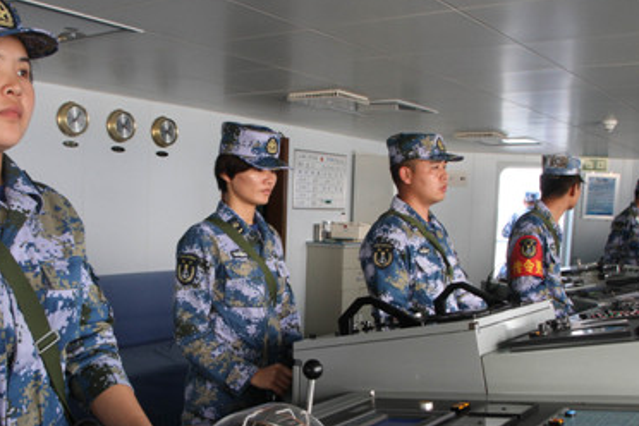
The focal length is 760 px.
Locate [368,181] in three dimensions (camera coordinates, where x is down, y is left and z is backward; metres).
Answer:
(-0.39, -0.60, -9.42)

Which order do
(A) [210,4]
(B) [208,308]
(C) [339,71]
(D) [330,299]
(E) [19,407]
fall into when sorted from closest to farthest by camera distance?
(E) [19,407] < (B) [208,308] < (A) [210,4] < (C) [339,71] < (D) [330,299]

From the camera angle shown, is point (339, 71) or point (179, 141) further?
point (179, 141)

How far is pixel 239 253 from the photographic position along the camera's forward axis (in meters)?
2.46

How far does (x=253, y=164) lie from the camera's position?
2515mm

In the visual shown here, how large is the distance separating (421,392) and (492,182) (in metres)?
10.2

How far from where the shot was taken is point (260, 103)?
21.9 feet

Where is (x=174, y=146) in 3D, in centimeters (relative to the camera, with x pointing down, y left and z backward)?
(-58, 129, -666)

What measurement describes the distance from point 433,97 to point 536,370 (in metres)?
4.68

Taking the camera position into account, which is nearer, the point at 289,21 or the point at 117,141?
the point at 289,21

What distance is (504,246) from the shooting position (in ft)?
39.2

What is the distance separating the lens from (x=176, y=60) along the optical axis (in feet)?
15.8

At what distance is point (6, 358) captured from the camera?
1207mm

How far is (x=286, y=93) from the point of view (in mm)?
6070

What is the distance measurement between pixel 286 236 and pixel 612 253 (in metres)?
3.46

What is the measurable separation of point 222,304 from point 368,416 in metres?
1.00

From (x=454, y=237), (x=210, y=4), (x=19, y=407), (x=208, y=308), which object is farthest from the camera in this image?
(x=454, y=237)

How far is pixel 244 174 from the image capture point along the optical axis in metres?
2.55

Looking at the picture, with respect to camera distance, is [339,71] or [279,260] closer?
[279,260]

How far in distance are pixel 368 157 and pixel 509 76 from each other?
4217 mm

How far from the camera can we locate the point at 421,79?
5.42 metres

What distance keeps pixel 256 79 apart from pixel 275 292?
10.5 feet

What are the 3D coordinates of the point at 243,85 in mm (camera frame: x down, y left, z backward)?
(-956, 575, -5684)
